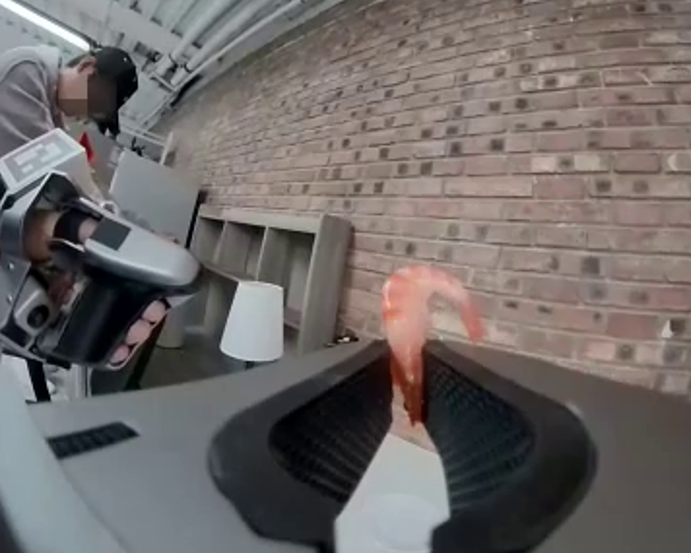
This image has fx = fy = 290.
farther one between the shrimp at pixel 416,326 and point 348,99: Point 348,99.
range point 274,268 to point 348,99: 686 mm.
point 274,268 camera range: 1025 mm.
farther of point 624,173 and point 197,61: Point 197,61.
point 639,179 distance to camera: 397 mm.
